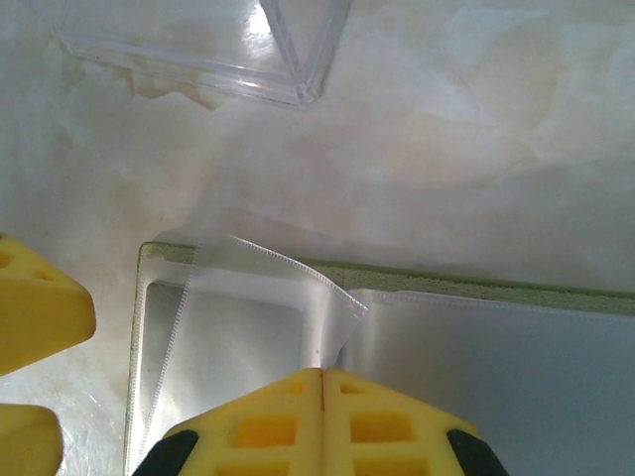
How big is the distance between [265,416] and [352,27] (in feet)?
0.334

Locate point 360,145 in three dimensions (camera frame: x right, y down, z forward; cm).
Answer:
(1.2, -2.7, 10.8)

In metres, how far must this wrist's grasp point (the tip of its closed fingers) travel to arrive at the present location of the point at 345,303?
0.024

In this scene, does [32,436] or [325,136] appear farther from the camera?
[325,136]

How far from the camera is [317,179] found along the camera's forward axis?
4.44 inches

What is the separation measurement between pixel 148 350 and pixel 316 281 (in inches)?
2.57

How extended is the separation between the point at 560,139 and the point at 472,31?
3.5 centimetres

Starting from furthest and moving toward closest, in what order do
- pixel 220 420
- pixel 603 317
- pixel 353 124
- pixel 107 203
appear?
pixel 107 203 → pixel 353 124 → pixel 603 317 → pixel 220 420

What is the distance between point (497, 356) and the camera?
95 millimetres

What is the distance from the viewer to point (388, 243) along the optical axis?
0.106 metres

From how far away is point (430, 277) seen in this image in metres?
0.102

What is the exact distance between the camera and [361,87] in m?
0.108

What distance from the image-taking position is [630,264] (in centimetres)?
8.6

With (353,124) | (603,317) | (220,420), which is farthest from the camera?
(353,124)

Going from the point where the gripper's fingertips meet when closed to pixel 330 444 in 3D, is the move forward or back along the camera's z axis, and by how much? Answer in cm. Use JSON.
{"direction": "back", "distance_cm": 3.3}

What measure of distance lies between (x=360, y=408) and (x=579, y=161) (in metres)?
0.075

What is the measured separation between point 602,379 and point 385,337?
0.050m

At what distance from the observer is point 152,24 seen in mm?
133

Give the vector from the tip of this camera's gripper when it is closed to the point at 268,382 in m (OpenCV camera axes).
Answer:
(-0.015, 0.006, 0.020)

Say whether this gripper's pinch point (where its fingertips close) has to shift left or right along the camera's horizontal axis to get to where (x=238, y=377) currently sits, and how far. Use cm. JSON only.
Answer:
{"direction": "left", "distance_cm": 2.4}

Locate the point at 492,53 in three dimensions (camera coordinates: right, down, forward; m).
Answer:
(0.044, -0.047, 0.097)

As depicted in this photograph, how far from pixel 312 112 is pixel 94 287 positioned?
4.01 inches

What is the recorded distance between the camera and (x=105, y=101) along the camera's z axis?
142 millimetres

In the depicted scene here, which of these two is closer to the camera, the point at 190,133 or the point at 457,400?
the point at 457,400

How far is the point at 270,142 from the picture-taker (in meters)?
0.118

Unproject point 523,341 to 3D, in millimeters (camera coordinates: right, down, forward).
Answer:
(50, 24, 94)

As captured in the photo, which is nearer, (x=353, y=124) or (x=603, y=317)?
(x=603, y=317)
